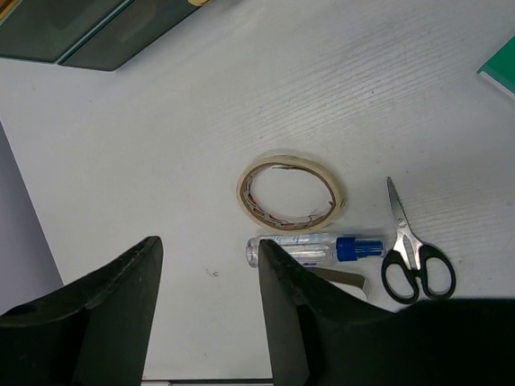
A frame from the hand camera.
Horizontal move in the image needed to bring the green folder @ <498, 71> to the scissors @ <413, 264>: left.
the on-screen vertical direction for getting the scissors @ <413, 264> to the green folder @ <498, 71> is up
